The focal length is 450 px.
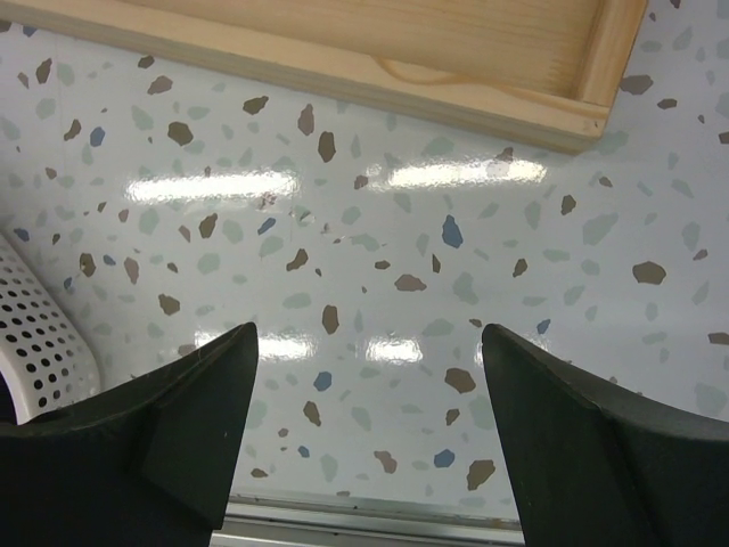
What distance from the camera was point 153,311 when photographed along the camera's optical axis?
1.128 ft

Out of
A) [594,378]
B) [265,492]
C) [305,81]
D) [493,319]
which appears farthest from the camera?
[265,492]

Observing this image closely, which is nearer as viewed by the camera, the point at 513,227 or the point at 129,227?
the point at 513,227

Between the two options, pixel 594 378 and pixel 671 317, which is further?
pixel 671 317

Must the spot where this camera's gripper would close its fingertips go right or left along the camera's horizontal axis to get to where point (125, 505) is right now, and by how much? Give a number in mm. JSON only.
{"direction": "left", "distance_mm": 38}

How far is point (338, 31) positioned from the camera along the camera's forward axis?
0.29 meters

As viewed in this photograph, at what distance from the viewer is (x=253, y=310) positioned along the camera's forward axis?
32.8cm

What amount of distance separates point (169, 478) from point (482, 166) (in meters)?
0.26

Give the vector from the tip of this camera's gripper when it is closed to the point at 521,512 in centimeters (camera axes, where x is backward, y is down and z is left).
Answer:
(3.8, 4.0, -3.8)

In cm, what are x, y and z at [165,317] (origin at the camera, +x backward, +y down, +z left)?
(-34.2, 2.8, 15.9)

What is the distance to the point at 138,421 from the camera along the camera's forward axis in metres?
0.07

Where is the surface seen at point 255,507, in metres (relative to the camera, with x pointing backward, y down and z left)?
(-0.347, 0.177, 0.092)

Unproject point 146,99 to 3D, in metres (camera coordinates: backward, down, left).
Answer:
(-0.329, -0.134, 0.168)

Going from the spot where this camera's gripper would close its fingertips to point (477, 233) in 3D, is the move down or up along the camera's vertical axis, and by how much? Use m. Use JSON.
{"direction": "up", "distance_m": 0.049}

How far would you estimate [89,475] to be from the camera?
6.1 centimetres

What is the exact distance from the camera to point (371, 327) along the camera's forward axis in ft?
1.02

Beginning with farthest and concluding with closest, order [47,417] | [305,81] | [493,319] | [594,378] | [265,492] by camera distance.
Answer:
[265,492] → [493,319] → [305,81] → [594,378] → [47,417]

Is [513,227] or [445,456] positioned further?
[445,456]

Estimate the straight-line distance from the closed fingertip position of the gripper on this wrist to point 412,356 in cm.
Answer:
16.5

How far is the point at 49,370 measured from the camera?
29.6 centimetres

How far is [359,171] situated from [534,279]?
0.447ft

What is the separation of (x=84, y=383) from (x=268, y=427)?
0.457 ft

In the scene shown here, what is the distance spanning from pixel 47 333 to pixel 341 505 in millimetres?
251

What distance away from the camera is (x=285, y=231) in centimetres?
31.8

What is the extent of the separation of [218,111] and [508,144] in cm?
20.3

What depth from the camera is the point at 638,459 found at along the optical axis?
2.43 inches

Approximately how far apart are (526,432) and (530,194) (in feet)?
0.69
